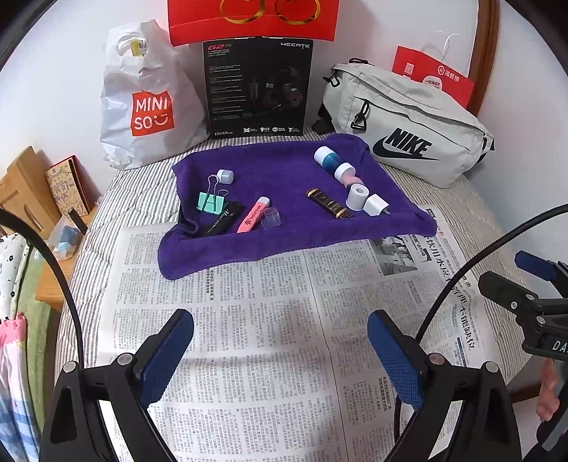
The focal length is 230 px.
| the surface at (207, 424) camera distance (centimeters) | 14.3 |
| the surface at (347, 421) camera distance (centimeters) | 15.1 |
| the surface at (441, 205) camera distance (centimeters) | 37.7 |
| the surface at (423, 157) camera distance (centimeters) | 38.1 |
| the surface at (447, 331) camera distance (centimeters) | 21.1 |
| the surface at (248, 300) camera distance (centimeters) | 23.7 |
